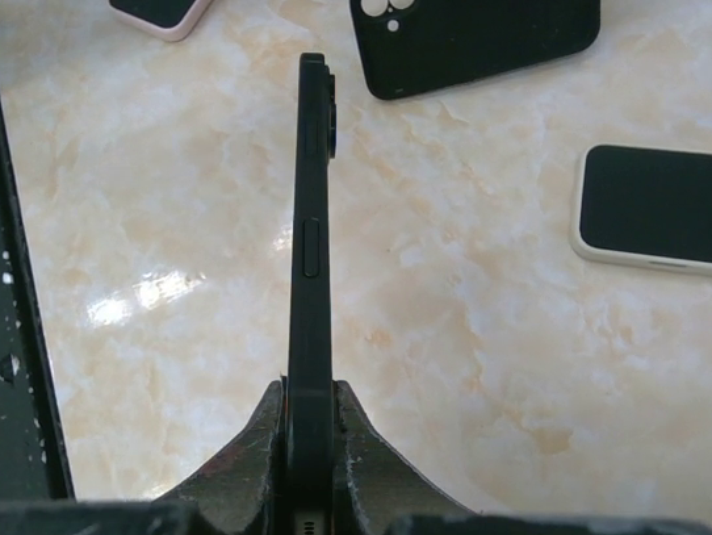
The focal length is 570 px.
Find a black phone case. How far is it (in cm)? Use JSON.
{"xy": [463, 40], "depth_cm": 36.5}
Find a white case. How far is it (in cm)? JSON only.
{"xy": [610, 256], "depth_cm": 32.8}
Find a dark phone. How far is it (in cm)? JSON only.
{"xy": [308, 352], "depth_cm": 10.6}
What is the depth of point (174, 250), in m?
0.383
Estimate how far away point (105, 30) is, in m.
0.446
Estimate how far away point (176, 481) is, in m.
0.340
